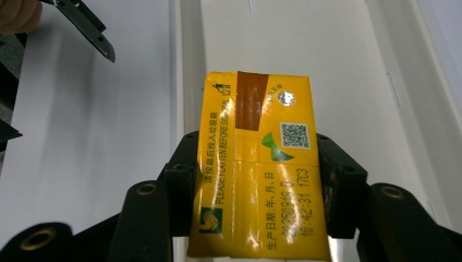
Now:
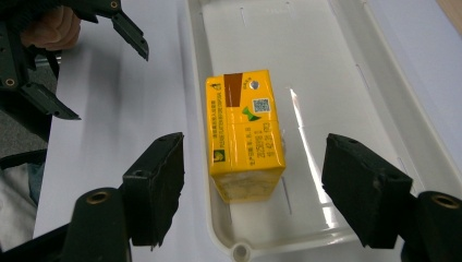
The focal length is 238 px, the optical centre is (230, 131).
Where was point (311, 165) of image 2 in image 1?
hidden
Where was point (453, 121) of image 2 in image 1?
out of view
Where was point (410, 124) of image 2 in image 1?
[452, 166]
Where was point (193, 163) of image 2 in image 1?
hidden
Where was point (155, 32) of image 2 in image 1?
[140, 14]
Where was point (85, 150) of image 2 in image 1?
[45, 161]
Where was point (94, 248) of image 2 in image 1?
on the gripper
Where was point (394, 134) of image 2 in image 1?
[428, 172]
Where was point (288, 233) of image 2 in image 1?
out of view
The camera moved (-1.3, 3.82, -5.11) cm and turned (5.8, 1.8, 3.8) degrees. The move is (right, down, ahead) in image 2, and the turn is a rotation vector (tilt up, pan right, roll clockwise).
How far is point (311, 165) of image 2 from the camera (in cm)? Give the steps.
Same point in image 1: hidden, so can't triangulate
Depth by eye ≈ 23.4 cm
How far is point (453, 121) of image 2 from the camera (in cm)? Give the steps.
Same point in image 1: out of view, so can't triangulate
Depth by eye ≈ 25.3 cm
